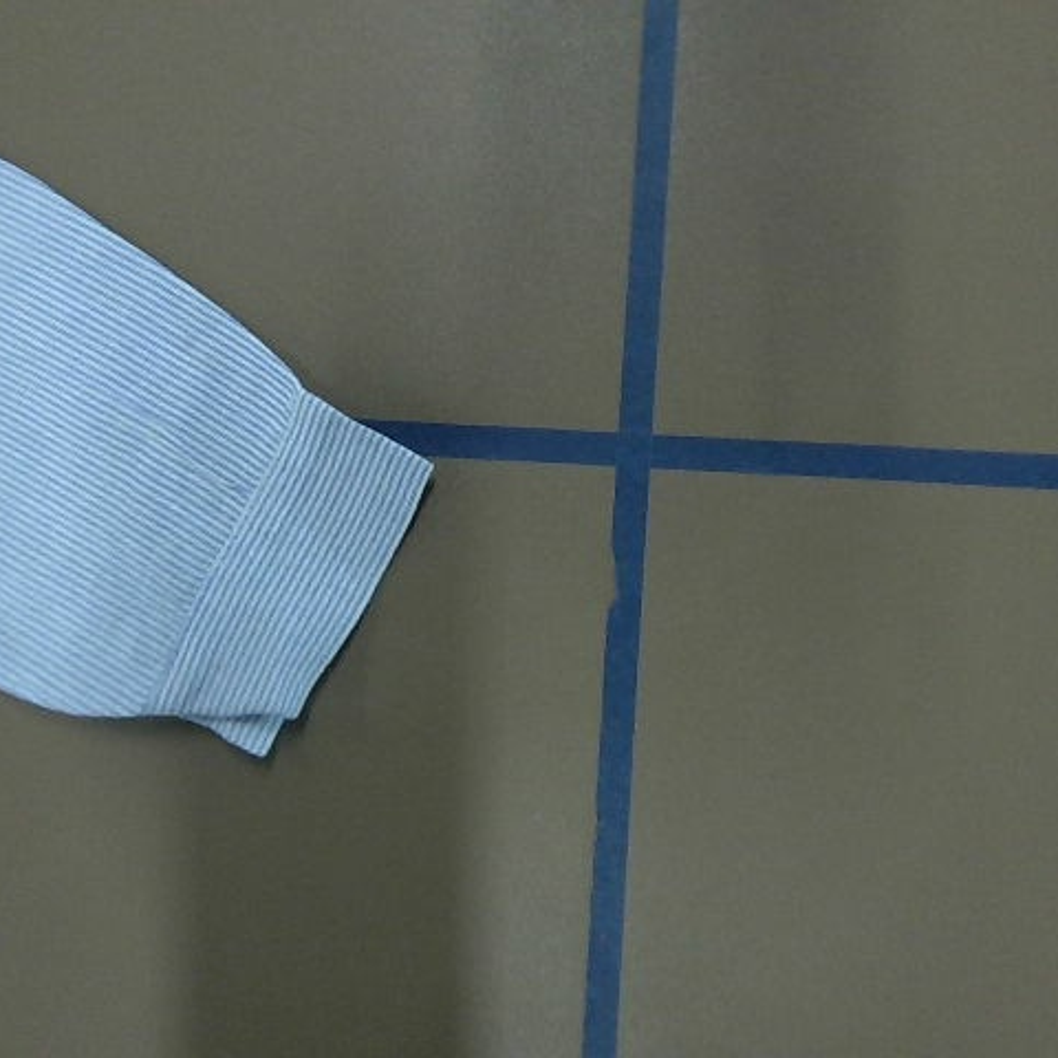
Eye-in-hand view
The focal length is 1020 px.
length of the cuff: 9.8 cm.
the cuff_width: 4.2 cm.
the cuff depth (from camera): 29.7 cm.
